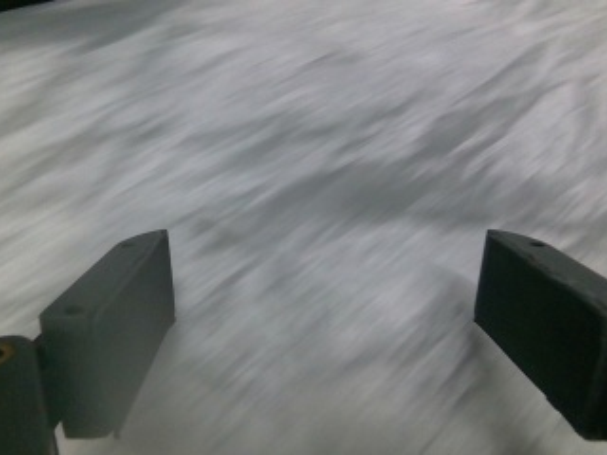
> Guess how far the surface at [526, 342] is from the lens. In millimetres, please.
84
> Guess how far the surface at [194, 364] is from the lens. In millimetres, please.
124
> Guess how far the surface at [264, 139] is from the lens. In millimetres, please.
155
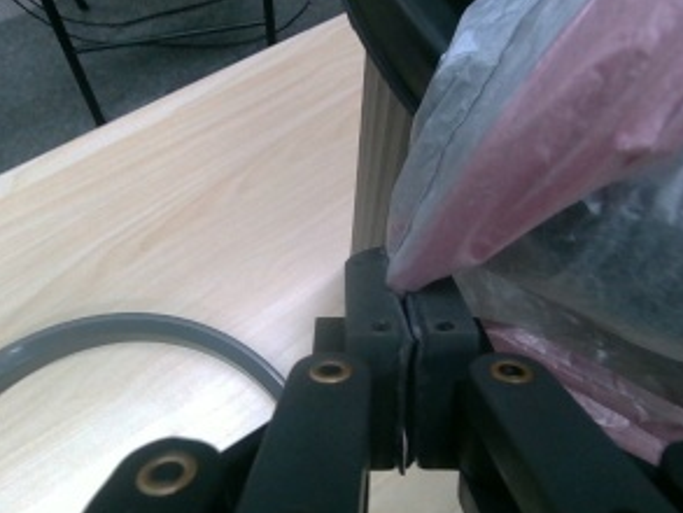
> Guess how far the surface at [173, 264] is from the lens. In millimetres, please.
353
> Guess how far the surface at [567, 89] is from the lens. In millimetres, please.
69
> Guess how far the surface at [117, 269] is from the lens. In millimetres, please.
348
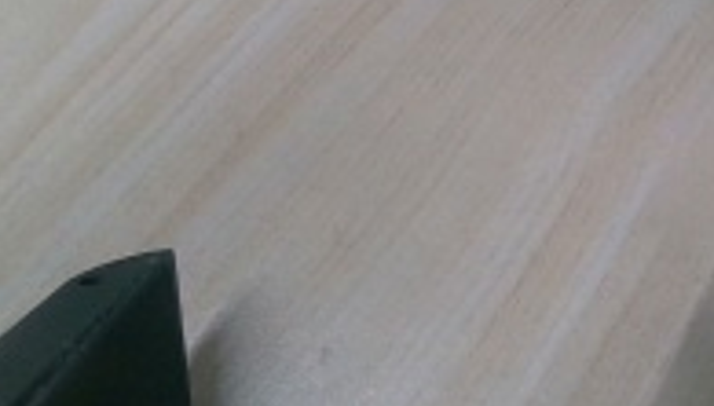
> Guess how far the surface at [378, 385] is from the lens. In millimetres, please.
105
> Guess how far the surface at [605, 356] is from the lens. In millimetres, please.
105
> Guess how far the surface at [1, 257] is from the lens. In millimetres, please.
119
